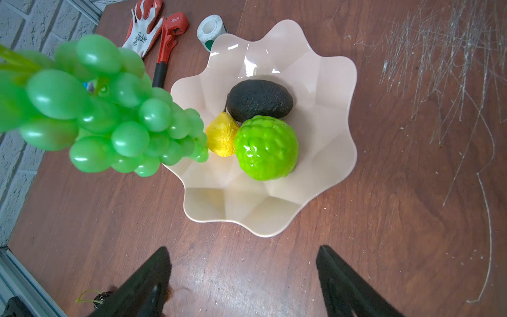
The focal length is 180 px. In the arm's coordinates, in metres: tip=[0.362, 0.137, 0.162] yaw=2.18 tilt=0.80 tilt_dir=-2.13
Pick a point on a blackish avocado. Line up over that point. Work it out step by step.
Blackish avocado: pixel (258, 99)
Where the gripper would land: (274, 232)
Error right in the picture ≈ -0.016 m
Error up in the picture ≈ 0.144 m
Picture right, in the arm's axes = (cos(yaw), sin(yaw)) = (cos(2.18), sin(2.18)) = (-0.572, 0.820)
Picture up, in the arm's axes = (-sin(yaw), cos(yaw)) = (-0.820, -0.572)
Move = error right × picture right + error up × picture up = -0.016 × (-0.572, 0.820) + 0.144 × (-0.820, -0.572) = (-0.109, -0.095) m
Target = tip + move = (0.362, 0.137) + (-0.109, -0.095) = (0.253, 0.042) m
Length of the move = √((-0.109)² + (-0.095)²) = 0.145 m
Lined up already (within 0.02 m)? 0.145 ≥ 0.02, so no
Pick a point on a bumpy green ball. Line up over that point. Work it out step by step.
Bumpy green ball: pixel (266, 147)
Where the gripper would land: (274, 232)
Error right in the picture ≈ -0.004 m
Error up in the picture ≈ 0.078 m
Picture right, in the arm's axes = (cos(yaw), sin(yaw)) = (cos(2.18), sin(2.18)) = (-0.572, 0.820)
Picture up, in the arm's axes = (-sin(yaw), cos(yaw)) = (-0.820, -0.572)
Move = error right × picture right + error up × picture up = -0.004 × (-0.572, 0.820) + 0.078 × (-0.820, -0.572) = (-0.062, -0.048) m
Target = tip + move = (0.362, 0.137) + (-0.062, -0.048) = (0.300, 0.089) m
Length of the move = √((-0.062)² + (-0.048)²) = 0.078 m
Lined up already (within 0.02 m)? 0.078 ≥ 0.02, so no
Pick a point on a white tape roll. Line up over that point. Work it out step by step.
White tape roll: pixel (209, 28)
Where the gripper would land: (274, 232)
Error right in the picture ≈ -0.118 m
Error up in the picture ≈ 0.322 m
Picture right, in the arm's axes = (cos(yaw), sin(yaw)) = (cos(2.18), sin(2.18)) = (-0.572, 0.820)
Picture up, in the arm's axes = (-sin(yaw), cos(yaw)) = (-0.820, -0.572)
Move = error right × picture right + error up × picture up = -0.118 × (-0.572, 0.820) + 0.322 × (-0.820, -0.572) = (-0.197, -0.281) m
Target = tip + move = (0.362, 0.137) + (-0.197, -0.281) = (0.165, -0.144) m
Length of the move = √((-0.197)² + (-0.281)²) = 0.343 m
Lined up already (within 0.02 m)? 0.343 ≥ 0.02, so no
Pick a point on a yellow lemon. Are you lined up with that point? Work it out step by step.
Yellow lemon: pixel (221, 135)
Where the gripper would land: (274, 232)
Error right in the picture ≈ -0.068 m
Error up in the picture ≈ 0.106 m
Picture right, in the arm's axes = (cos(yaw), sin(yaw)) = (cos(2.18), sin(2.18)) = (-0.572, 0.820)
Picture up, in the arm's axes = (-sin(yaw), cos(yaw)) = (-0.820, -0.572)
Move = error right × picture right + error up × picture up = -0.068 × (-0.572, 0.820) + 0.106 × (-0.820, -0.572) = (-0.048, -0.116) m
Target = tip + move = (0.362, 0.137) + (-0.048, -0.116) = (0.314, 0.021) m
Length of the move = √((-0.048)² + (-0.116)²) = 0.126 m
Lined up (within 0.02 m)? 0.126 ≥ 0.02, so no
